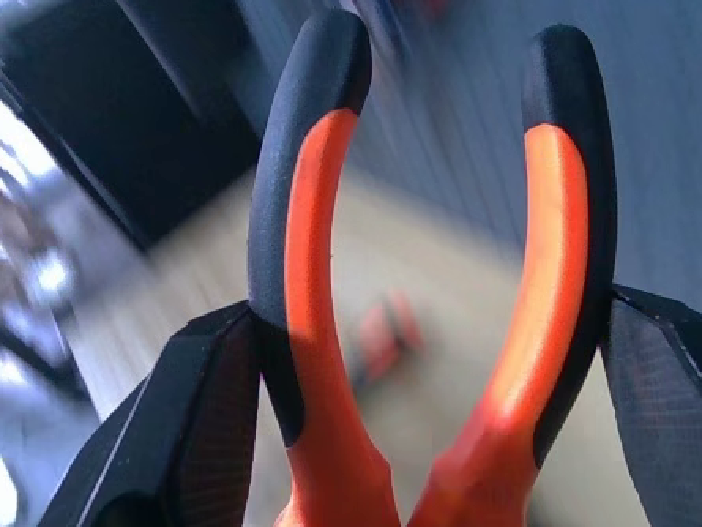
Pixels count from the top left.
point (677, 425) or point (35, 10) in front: point (677, 425)
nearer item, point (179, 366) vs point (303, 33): point (179, 366)
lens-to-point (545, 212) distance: 0.093 m
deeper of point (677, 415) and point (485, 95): point (485, 95)
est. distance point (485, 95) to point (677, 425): 0.378 m
